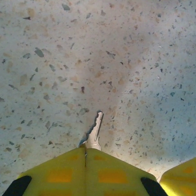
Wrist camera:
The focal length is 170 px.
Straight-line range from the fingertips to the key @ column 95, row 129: 0.7 inches.
